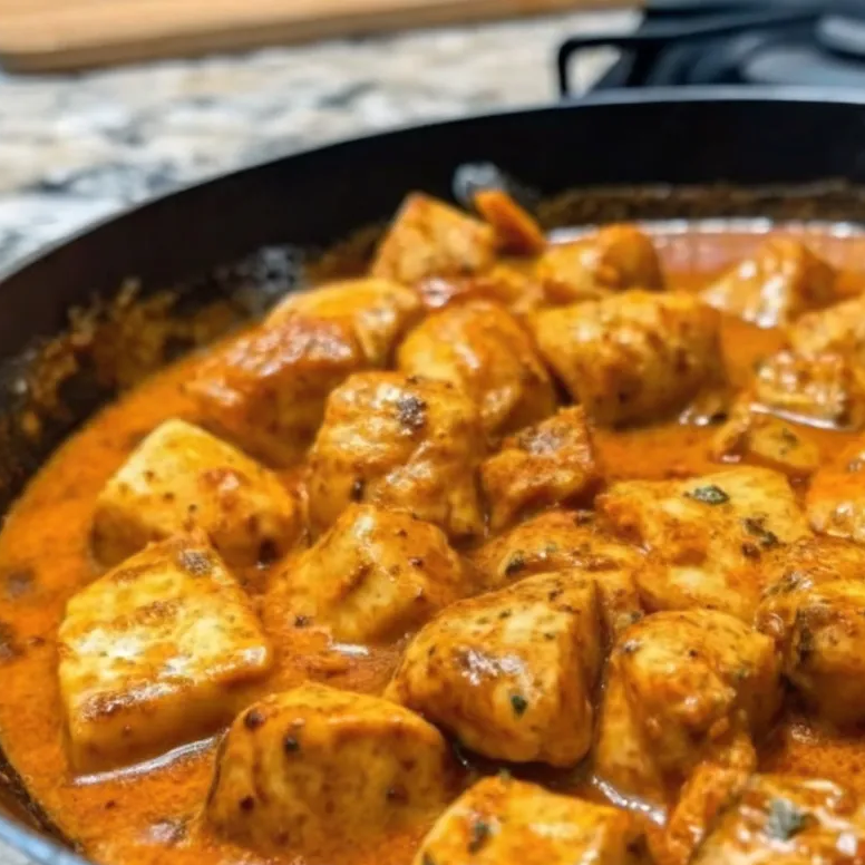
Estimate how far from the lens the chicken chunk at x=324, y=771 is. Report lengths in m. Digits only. 0.372
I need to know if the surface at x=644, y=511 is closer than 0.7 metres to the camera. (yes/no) Yes.
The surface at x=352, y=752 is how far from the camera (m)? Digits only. 0.372
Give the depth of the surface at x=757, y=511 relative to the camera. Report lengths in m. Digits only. 0.444
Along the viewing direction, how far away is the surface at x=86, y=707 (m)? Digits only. 0.398
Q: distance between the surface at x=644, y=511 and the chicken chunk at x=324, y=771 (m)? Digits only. 0.095
